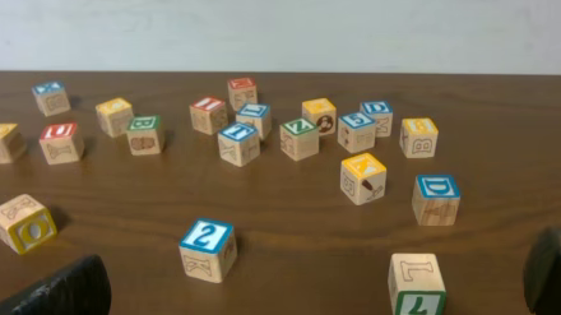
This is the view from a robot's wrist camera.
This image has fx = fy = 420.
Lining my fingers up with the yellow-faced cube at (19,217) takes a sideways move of 22.3 cm left.
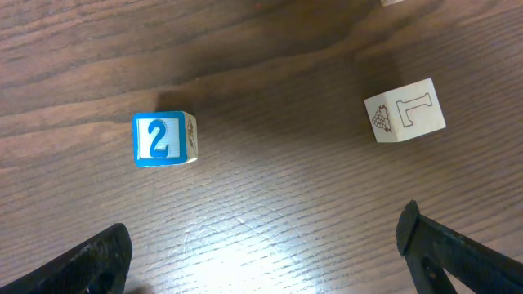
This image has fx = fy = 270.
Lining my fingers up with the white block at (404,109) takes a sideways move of 8.4 cm right.
